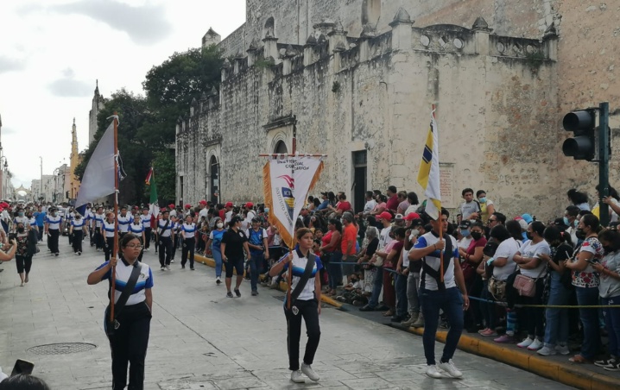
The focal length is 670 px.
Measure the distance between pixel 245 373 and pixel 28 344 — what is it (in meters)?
3.46

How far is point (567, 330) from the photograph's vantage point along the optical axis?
26.1ft

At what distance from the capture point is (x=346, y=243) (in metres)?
12.6

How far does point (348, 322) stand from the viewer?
1069 cm

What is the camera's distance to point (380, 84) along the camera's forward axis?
17922 mm

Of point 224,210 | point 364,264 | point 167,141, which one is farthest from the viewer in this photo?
point 167,141

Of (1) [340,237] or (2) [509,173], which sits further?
(2) [509,173]

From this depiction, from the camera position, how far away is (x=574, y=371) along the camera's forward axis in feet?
23.1

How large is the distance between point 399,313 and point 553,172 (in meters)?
9.98

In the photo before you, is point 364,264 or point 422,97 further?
point 422,97

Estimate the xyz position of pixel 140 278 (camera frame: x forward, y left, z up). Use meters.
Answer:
(6.18, 1.56, -0.77)

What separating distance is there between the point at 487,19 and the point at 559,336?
15582 millimetres

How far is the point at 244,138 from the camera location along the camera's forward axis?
29125 millimetres

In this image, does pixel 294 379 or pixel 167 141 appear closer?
pixel 294 379

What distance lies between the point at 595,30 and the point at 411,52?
16.2 ft

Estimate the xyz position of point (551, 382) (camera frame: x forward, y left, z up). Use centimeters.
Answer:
(721, -259, -202)

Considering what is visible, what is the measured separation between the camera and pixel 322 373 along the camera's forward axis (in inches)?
293

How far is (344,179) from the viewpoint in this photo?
19.9 meters

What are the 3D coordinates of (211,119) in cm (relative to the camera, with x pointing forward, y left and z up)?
(3403, 497, 383)

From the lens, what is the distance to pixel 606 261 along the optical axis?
23.4ft

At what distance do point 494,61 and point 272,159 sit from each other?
11742 millimetres

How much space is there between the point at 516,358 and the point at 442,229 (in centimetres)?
180

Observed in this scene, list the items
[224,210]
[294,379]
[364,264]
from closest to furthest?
[294,379]
[364,264]
[224,210]
